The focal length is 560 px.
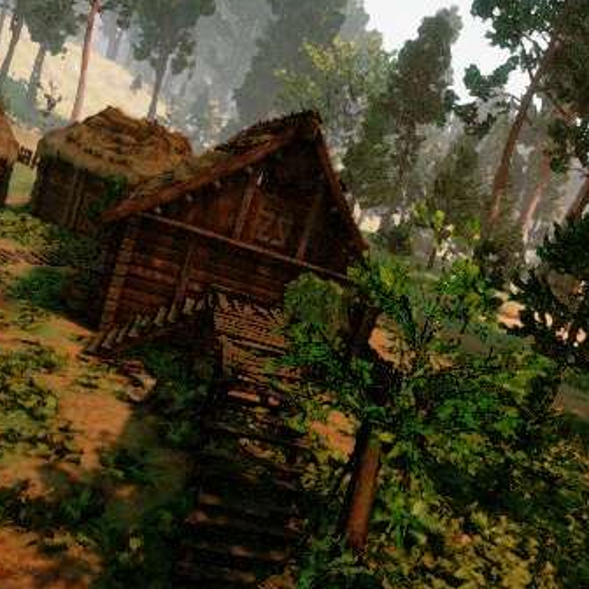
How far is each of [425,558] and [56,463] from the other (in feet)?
21.1

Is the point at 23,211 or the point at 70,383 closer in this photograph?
the point at 70,383

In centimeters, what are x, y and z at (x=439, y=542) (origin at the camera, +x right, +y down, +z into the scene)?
(263, 447, 959)

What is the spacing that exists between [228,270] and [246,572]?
423 inches

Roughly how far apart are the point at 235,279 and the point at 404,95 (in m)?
46.3

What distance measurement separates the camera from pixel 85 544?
325 inches

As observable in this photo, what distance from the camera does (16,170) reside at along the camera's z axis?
44.5 metres

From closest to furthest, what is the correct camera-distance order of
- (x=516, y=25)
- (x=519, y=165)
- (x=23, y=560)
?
(x=23, y=560) → (x=516, y=25) → (x=519, y=165)

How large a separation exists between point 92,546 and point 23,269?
14988mm

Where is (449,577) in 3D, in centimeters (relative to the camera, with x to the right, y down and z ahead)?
(262, 476, 889)

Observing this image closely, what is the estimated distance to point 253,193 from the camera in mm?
17578

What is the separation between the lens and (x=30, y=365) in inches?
512

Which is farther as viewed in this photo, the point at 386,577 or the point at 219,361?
the point at 219,361

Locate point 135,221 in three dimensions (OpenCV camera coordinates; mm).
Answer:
(-4311, -1983, 16678)

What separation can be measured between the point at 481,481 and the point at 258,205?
1027cm

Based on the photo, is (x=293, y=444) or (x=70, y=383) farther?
(x=70, y=383)

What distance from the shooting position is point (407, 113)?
6073 cm

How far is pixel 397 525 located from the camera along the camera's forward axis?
5591 mm

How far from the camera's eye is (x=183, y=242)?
17.2 meters

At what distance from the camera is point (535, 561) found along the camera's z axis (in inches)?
412

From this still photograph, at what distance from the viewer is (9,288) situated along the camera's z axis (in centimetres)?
1854

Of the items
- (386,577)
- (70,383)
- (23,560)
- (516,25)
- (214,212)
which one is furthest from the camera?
(516,25)

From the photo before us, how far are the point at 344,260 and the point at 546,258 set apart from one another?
6385 mm
